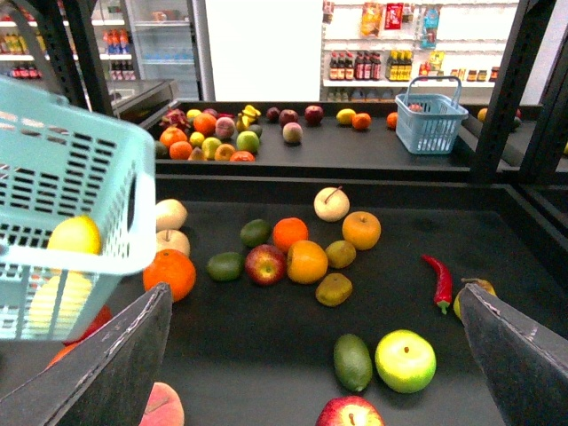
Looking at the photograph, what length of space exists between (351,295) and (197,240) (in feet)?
1.251

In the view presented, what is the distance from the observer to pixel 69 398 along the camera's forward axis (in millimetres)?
61

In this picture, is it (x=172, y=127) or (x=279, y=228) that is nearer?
(x=279, y=228)

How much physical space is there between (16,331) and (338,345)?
1.351 ft

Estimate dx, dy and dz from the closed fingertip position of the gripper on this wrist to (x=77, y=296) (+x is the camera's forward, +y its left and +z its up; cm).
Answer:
(27.7, 23.0, -6.3)

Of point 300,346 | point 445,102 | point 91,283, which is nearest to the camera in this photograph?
point 91,283

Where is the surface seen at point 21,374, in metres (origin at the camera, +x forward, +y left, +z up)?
(0.543, 0.407, -0.243)

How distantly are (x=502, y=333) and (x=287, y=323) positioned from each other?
22.09 inches

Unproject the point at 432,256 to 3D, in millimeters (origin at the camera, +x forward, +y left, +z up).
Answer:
(768, -324, -85)

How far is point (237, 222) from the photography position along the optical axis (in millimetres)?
899

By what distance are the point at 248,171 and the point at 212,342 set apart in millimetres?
581

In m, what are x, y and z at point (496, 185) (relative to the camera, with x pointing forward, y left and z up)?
(0.905, -0.549, 0.081)

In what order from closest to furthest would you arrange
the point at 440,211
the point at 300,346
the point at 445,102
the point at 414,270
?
the point at 300,346
the point at 414,270
the point at 440,211
the point at 445,102

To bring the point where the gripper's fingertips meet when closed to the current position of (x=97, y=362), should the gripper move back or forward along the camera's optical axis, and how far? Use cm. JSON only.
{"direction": "back", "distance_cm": 3.2}

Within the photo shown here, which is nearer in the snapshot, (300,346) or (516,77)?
(300,346)

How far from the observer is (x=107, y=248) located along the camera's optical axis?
1.682 ft

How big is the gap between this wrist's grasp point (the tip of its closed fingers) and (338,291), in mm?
553

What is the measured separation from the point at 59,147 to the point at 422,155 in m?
1.119

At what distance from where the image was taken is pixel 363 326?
0.609 meters

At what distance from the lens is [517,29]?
2.591ft

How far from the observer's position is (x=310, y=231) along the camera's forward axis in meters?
0.864

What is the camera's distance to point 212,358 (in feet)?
1.849

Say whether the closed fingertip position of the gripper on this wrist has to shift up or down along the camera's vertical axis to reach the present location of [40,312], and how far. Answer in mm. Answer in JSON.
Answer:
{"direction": "down", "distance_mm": 80}

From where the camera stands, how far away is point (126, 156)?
50.2 cm

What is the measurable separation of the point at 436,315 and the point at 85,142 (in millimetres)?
627

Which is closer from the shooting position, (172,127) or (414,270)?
(414,270)

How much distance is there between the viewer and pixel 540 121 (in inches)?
34.84
